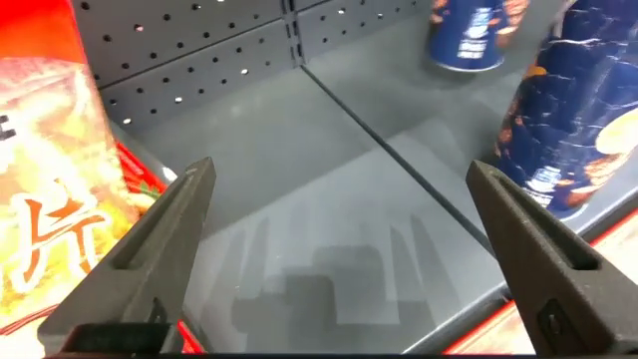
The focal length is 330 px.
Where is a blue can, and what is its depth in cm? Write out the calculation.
Position in the image: (469, 21)
Opposite edges: (429, 35), (497, 35)
Span in pixels = 497 - 429 = 68 px
Physical span: about 5.2 cm
Distance from the camera = focal length * physical span / span in pixels = 330 * 5.2 / 68 = 25.2 cm
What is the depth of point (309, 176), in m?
0.262
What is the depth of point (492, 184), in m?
0.111
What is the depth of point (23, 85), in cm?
15.3
